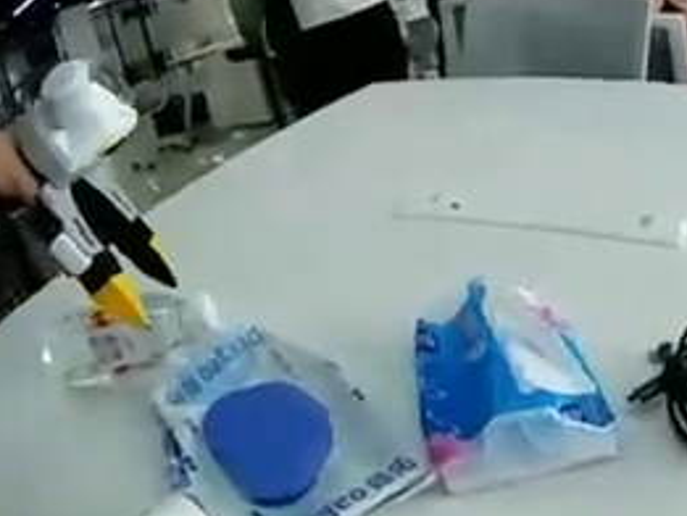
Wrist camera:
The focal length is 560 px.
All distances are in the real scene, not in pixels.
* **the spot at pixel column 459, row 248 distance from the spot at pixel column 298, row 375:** 21.1 centimetres.
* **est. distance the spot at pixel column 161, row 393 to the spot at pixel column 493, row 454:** 27.5 centimetres.
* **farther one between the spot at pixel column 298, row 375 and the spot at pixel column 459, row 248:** The spot at pixel column 459, row 248.
